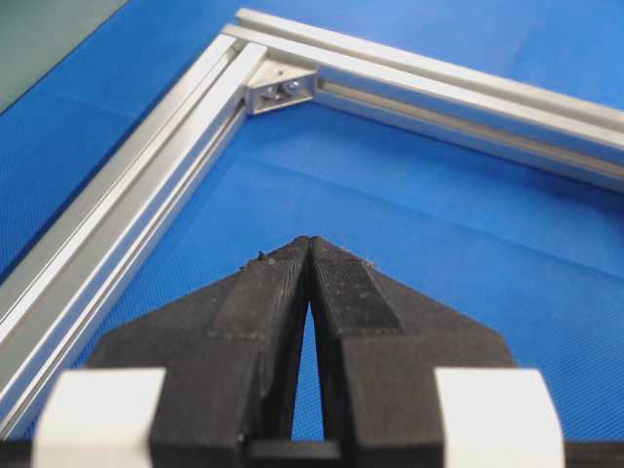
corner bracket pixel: (280, 90)
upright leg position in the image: not in this picture
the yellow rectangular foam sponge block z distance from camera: not visible
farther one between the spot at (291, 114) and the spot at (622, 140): the spot at (291, 114)
